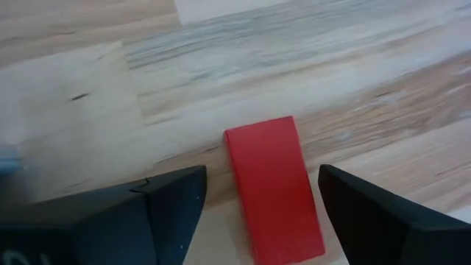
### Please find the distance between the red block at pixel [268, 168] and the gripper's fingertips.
1.0 cm.

